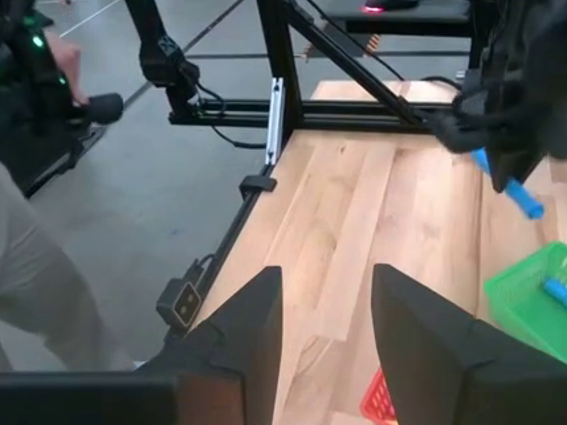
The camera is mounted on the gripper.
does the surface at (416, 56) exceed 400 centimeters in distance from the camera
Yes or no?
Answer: no
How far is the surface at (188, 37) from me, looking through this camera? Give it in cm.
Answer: About 348.9 centimeters.
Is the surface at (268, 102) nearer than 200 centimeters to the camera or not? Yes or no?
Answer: yes
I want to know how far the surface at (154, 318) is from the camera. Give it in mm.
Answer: The surface at (154, 318) sits about 1583 millimeters away.
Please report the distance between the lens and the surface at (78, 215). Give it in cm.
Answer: Roughly 211.2 centimeters.
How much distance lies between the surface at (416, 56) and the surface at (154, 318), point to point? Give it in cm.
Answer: 214.2 centimeters or so.
